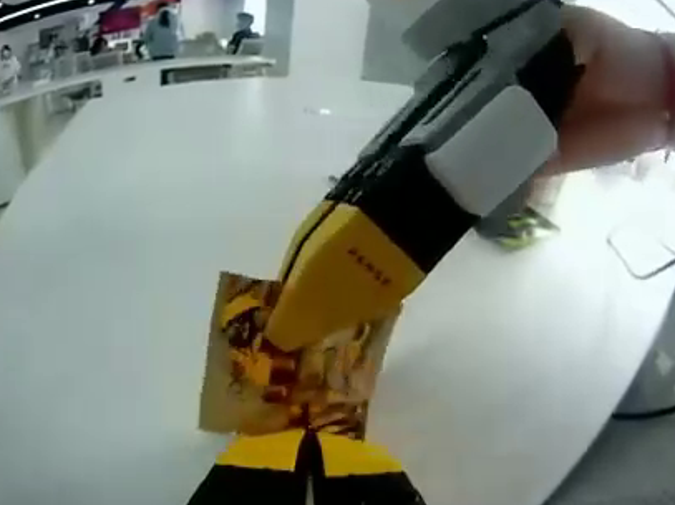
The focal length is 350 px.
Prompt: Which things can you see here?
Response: There is a hand-held yellow, black and grey device, a flat printed item, yellow and black gripper tips, a white table, and some people in the background.

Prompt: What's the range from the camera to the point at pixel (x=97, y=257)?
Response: 19.2 cm

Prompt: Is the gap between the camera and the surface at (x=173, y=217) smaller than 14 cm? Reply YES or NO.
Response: NO

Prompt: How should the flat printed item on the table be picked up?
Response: Grip it gently by an edge so it doesn't crease or tear.

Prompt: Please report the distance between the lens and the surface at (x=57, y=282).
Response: 16.7 cm

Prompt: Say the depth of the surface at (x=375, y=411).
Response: 13.3 cm

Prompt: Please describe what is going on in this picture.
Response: A hand reaches in with a yellow, black and grey device whose tip is over a flat, colourful printed item on a white table, with people in the room behind.

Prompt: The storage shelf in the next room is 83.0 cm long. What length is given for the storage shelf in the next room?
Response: 83.0 cm

